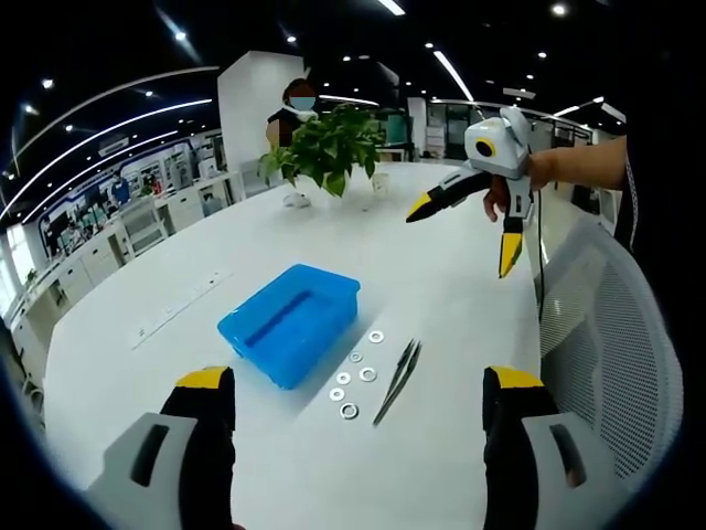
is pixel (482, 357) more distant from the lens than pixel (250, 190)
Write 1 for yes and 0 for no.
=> 0
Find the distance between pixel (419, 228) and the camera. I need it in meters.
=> 0.576
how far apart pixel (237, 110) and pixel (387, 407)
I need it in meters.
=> 3.737
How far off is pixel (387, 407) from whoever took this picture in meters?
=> 0.208
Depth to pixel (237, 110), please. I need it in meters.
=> 2.491
